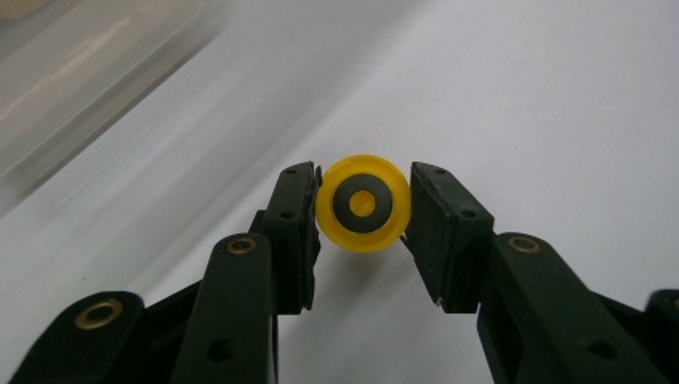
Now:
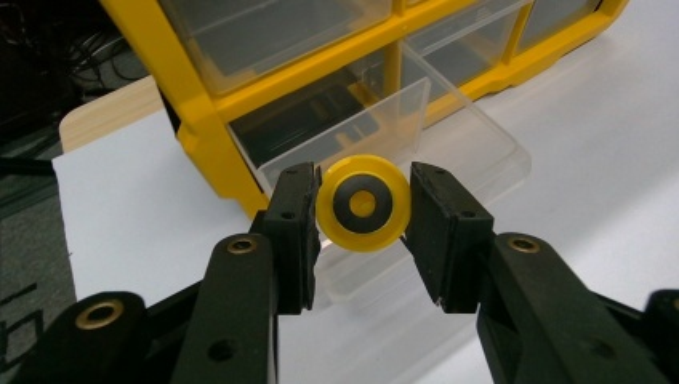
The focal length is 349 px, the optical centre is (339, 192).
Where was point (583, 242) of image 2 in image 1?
[403, 27]
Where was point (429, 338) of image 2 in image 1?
[172, 220]
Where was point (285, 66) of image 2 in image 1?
out of view
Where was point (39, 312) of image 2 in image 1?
out of view
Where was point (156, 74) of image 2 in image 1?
out of view
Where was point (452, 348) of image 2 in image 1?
[207, 226]
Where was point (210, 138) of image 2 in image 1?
out of view
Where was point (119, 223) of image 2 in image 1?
out of view
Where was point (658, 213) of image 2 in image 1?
out of view
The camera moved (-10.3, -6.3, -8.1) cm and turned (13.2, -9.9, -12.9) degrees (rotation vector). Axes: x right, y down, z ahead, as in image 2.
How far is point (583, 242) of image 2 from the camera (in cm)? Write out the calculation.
Same point in image 1: (403, 27)
Lens distortion: small
Without the rotation = (403, 27) rotated by (-13.2, 9.9, 12.9) degrees = (487, 135)
Shift in y = 135 - 242 = -107 px
Pixels from centre = 135 - 192 = -57 px
Depth = (focal length * move down - pixels from centre * move ahead) / shift = (349 * (-6.3) - (-57) * (-8.1)) / (-107) = (-2198.7 - 461.7) / (-107) = -2660.4 / (-107) = 24.9 cm
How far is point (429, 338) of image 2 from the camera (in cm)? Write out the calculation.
Same point in image 1: (172, 220)
Lens distortion: small
Without the rotation = (172, 220) rotated by (-13.2, 9.9, 12.9) degrees = (226, 268)
Shift in x = 226 - 429 = -203 px
Pixels from centre = 226 - 339 = -113 px
Depth = (focal length * move right - pixels from centre * move ahead) / shift = (349 * (-10.3) - (-113) * (-8.1)) / (-203) = (-3594.7 - 915.3) / (-203) = -4510 / (-203) = 22.2 cm
